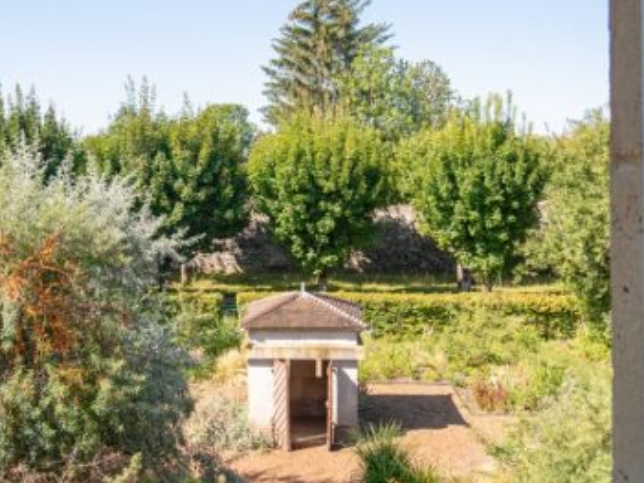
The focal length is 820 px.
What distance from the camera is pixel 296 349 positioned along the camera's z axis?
675cm

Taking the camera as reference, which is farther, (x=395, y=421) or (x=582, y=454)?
(x=395, y=421)

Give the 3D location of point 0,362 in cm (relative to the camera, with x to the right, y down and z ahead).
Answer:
(-166, 62, 423)

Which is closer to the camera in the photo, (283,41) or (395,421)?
(395,421)

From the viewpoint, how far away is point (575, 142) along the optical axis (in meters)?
12.3

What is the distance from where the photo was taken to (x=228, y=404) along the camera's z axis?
242 inches

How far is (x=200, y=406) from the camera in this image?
6.27 metres

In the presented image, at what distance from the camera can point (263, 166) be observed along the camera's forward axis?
15.0m

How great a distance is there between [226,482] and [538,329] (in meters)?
7.14

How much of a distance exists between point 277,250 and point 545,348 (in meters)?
6.97

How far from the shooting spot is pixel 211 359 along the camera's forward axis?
797cm

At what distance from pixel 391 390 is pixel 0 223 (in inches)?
208

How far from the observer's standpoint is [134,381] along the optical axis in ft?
13.9

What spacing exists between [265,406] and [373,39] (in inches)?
795

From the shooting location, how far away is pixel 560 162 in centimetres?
1334

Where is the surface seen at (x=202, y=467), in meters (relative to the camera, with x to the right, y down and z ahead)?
(-0.69, 1.28, 4.84)

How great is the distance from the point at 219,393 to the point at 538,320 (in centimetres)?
553

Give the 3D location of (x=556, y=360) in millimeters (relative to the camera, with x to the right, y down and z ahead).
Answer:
(2439, 1213, 8920)

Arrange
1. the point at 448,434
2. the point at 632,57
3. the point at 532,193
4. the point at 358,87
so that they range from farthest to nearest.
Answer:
the point at 358,87, the point at 532,193, the point at 448,434, the point at 632,57

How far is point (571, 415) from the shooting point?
447cm

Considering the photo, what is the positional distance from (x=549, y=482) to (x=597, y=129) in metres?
8.86

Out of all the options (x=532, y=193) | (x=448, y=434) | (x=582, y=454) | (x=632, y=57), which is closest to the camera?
(x=632, y=57)

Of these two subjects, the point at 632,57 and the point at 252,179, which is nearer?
the point at 632,57
